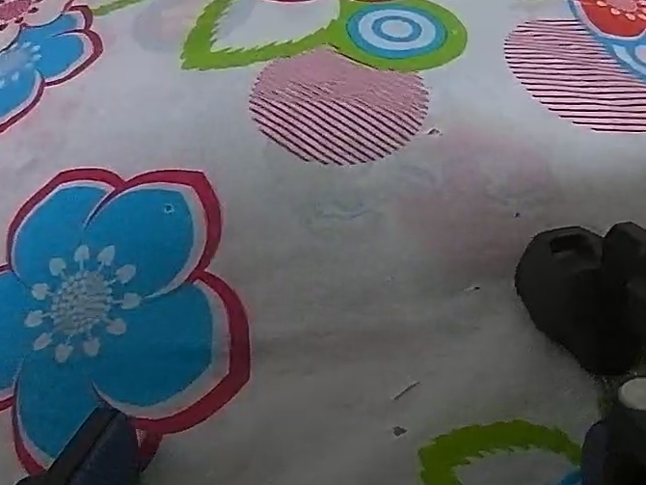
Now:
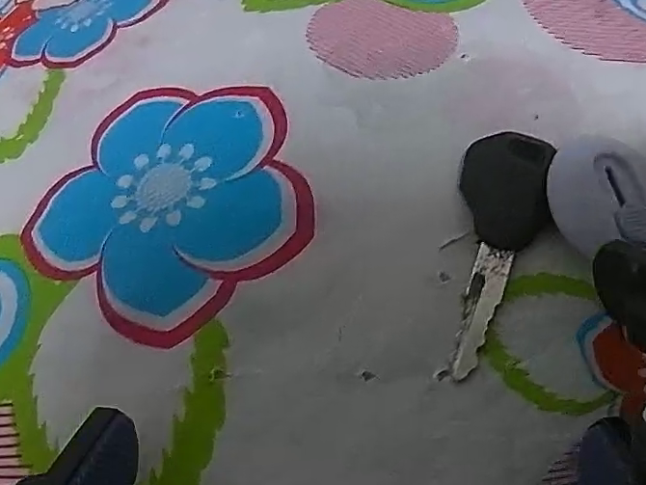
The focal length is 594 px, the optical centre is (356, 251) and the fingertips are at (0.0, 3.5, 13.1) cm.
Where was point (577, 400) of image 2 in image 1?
out of view
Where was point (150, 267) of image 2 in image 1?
[67, 407]
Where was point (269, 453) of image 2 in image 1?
out of view
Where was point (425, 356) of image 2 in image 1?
out of view
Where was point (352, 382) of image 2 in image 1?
out of view
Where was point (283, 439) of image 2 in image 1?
out of view
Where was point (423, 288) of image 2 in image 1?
[374, 444]
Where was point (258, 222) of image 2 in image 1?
[186, 356]
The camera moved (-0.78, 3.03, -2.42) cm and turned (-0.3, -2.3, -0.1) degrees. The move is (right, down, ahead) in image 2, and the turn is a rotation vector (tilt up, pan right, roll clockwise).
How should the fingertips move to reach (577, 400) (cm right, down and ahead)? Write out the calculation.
In image 1: out of view, so can't triangulate
Estimated depth ≈ 12.2 cm
Right of the camera ≈ 4.9 cm
Down from the camera ≈ 3.3 cm
Offset = (right, down, depth) - fingertips = (4.9, 3.3, 12.2) - (0.0, 3.5, 13.1) = (4.9, -0.2, -0.9) cm
Between the fingers? maybe
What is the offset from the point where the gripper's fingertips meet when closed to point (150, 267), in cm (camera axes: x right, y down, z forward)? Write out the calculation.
In image 1: (67, 407)
Lens distortion: too large to triangulate
Estimated depth ≈ 14.7 cm
Right of the camera ≈ -5.3 cm
Down from the camera ≈ 0.4 cm
Offset = (right, down, depth) - fingertips = (-5.3, 0.4, 14.7) - (0.0, 3.5, 13.1) = (-5.3, -3.1, 1.6) cm
Between the fingers? no
